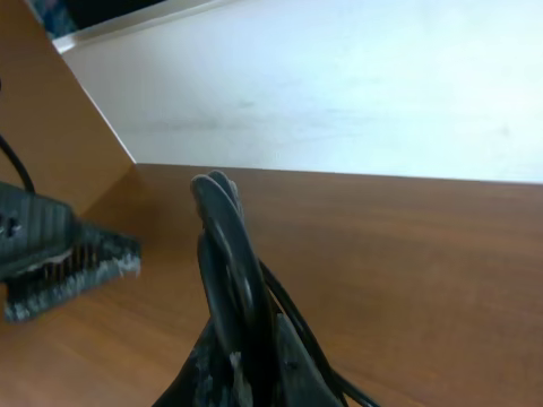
Query: What's the camera depth reading for the spot at pixel column 419, row 223?
Result: around 23.8 inches
Query: the depth at the spot at pixel column 178, row 193?
Result: around 36.3 inches
Query: What distance separates the spot at pixel column 283, row 128 from the camera?
Result: around 29.8 inches
